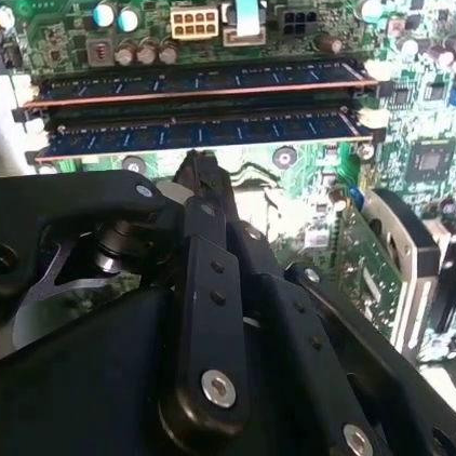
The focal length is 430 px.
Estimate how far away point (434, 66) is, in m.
0.186
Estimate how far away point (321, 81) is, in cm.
16.1
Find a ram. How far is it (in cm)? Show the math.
Location: (202, 134)
Endpoints: (50, 142), (358, 124)
Span in pixels = sqrt((358 - 50)**2 + (142 - 124)**2) = 309 px
Actual span ~ 13.1 cm
Depth = focal length * actual span / span in pixels = 430 * 13.1 / 309 = 18.2 cm
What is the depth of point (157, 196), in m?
0.114
